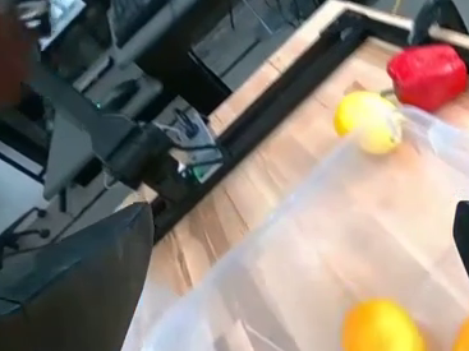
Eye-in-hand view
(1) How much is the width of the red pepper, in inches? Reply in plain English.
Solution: The red pepper is roughly 2.9in across.
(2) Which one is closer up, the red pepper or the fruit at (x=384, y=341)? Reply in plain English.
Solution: Looking at the red pepper and the fruit at (x=384, y=341), the camera sits closer to the fruit.
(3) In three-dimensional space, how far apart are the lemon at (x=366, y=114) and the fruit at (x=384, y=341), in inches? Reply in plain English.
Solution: The 3D distance between the lemon at (x=366, y=114) and the fruit at (x=384, y=341) comes to 9.1in.
